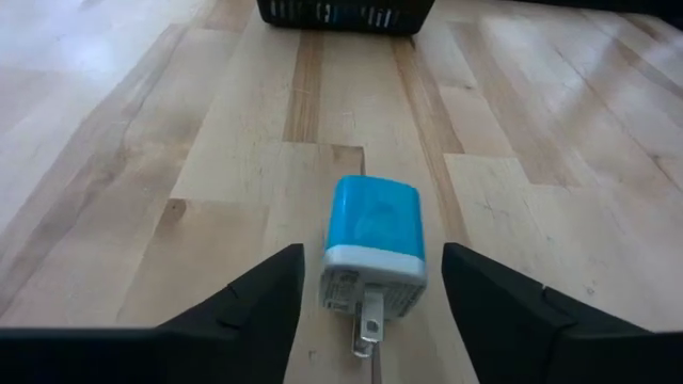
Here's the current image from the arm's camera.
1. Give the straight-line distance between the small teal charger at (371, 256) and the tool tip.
approximately 0.9 cm
